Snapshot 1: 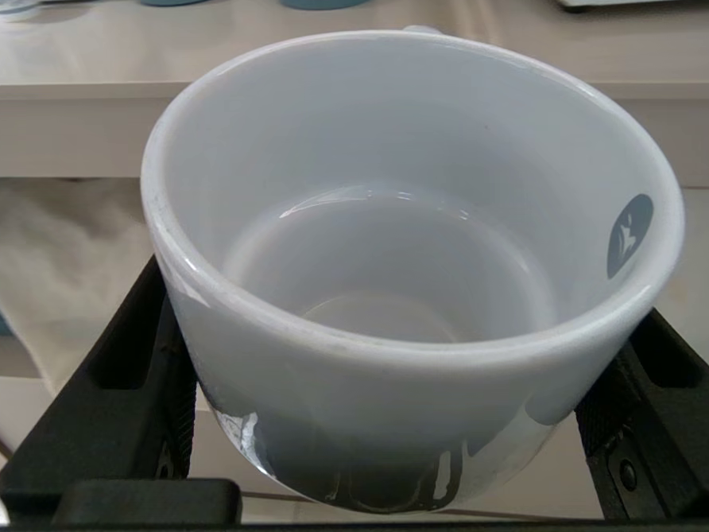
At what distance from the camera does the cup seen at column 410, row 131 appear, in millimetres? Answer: 126 mm.
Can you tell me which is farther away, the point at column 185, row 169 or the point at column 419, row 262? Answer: The point at column 419, row 262.
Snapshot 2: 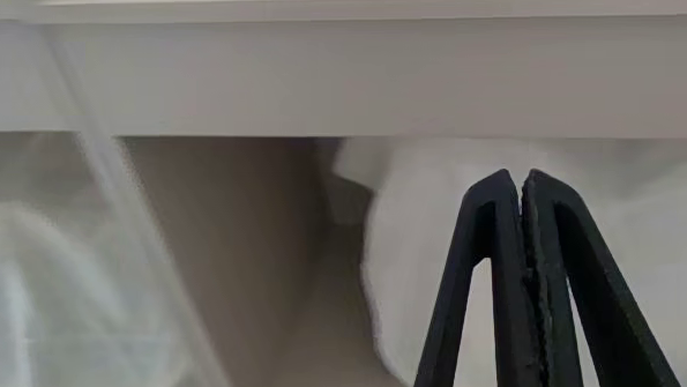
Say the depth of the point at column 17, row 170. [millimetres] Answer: 861 mm.
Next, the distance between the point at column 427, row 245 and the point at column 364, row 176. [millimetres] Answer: 101 mm.
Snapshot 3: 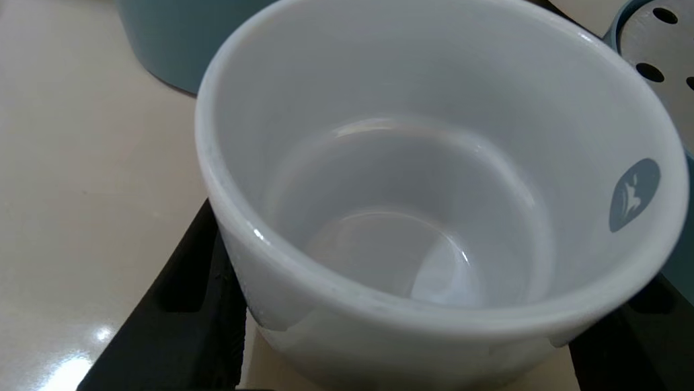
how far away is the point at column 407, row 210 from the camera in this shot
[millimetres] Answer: 146 mm.
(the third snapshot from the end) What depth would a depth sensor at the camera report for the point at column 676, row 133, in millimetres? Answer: 442 mm.
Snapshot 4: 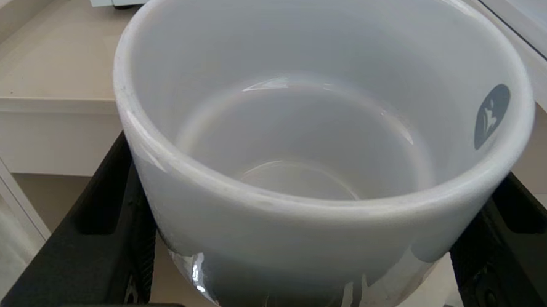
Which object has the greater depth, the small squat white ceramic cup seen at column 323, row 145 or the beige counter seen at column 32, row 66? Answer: The beige counter.
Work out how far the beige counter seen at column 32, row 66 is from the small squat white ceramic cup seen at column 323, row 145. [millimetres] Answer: 321 mm.
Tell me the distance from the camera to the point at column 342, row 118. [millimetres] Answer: 134 mm.
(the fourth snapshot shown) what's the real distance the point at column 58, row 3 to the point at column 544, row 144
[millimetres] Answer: 503 mm.
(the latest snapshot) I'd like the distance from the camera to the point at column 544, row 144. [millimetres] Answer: 312 mm.
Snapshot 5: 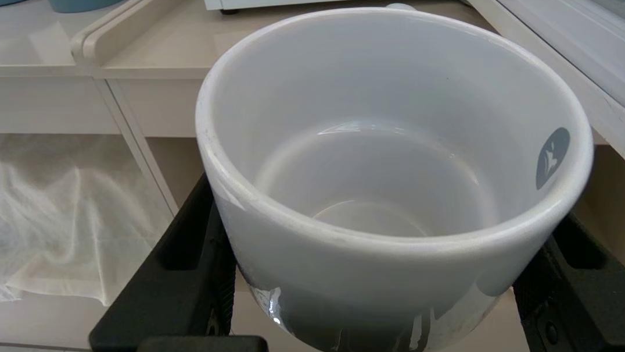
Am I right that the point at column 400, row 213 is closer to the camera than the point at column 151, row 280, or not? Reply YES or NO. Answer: NO.
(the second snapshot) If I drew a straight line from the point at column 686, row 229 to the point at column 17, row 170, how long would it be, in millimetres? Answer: 683 mm.
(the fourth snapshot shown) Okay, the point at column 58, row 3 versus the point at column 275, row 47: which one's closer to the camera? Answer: The point at column 275, row 47.
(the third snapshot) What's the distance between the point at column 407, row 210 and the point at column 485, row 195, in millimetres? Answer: 27 mm.
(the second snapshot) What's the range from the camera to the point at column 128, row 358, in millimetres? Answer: 844 mm.
